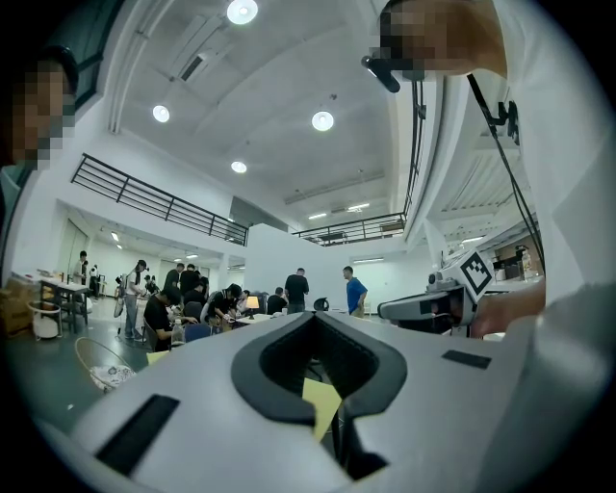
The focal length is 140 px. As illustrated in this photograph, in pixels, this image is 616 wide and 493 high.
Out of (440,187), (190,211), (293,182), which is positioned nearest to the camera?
(440,187)

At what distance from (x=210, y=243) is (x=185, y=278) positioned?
1.600 meters

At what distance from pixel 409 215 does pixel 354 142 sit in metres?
3.119

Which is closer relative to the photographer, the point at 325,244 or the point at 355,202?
the point at 325,244

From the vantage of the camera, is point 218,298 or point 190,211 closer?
point 218,298

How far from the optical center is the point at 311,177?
5.862m

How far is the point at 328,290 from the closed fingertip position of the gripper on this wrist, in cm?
365.9

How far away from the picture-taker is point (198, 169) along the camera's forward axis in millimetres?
3960

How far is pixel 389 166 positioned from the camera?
500.1 cm

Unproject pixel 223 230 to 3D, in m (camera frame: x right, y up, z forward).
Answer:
(-3.238, 0.540, 4.949)

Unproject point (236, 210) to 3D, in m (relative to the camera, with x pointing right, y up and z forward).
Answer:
(-3.232, 1.509, 5.841)

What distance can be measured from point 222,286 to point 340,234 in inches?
185.45

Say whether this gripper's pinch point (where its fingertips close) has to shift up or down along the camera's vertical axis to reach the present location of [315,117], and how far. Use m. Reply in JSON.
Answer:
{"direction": "up", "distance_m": 3.152}

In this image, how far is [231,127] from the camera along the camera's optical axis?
3438 mm

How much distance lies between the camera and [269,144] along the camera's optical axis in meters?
4.251

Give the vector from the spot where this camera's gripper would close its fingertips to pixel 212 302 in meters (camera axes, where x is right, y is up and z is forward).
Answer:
(-1.681, -0.929, 1.999)

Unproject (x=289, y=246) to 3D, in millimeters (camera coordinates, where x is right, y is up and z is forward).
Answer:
(-665, -58, 4447)

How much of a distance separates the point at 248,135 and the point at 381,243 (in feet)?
18.903

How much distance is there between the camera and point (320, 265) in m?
3.886

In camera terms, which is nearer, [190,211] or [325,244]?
[190,211]

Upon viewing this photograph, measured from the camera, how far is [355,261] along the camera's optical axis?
6.074m

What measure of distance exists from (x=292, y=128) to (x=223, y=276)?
5295mm

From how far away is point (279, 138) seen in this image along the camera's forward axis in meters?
4.070

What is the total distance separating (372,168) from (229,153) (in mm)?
5485

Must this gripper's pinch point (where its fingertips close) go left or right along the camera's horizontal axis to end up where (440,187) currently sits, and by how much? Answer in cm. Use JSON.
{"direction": "right", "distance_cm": 163.7}

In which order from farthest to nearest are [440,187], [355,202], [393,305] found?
1. [355,202]
2. [440,187]
3. [393,305]

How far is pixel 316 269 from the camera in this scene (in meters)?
3.890
